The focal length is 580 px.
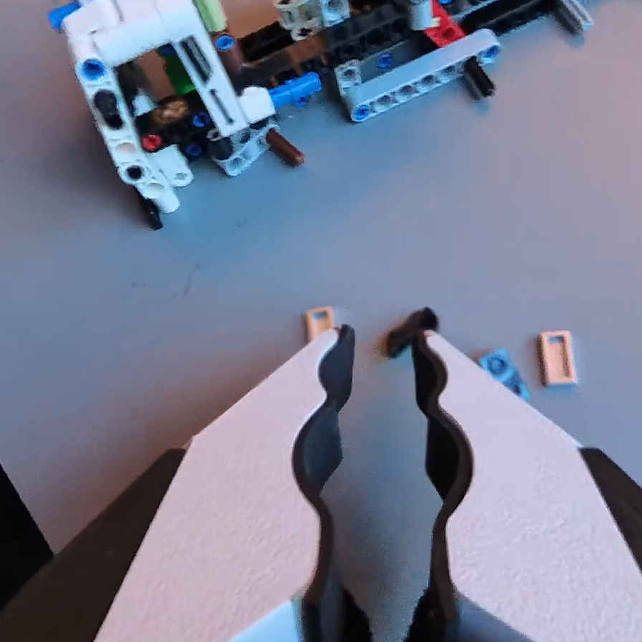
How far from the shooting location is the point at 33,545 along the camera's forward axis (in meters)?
0.186

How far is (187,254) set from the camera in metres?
0.201

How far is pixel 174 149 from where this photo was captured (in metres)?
0.201

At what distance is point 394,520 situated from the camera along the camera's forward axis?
0.147 m

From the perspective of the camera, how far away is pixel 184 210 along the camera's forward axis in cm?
20.8

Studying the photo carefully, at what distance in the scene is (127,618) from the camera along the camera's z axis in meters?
0.068

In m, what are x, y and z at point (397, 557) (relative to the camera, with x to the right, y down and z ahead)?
(0.021, 0.063, 0.143)

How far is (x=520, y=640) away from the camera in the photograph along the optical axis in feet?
0.194

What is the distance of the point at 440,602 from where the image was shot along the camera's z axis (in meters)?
0.066

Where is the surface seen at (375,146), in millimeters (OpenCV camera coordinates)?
(21, -56, 202)

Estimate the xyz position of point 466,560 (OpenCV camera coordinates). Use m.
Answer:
(0.019, 0.032, 0.070)

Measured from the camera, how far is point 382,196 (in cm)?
19.3
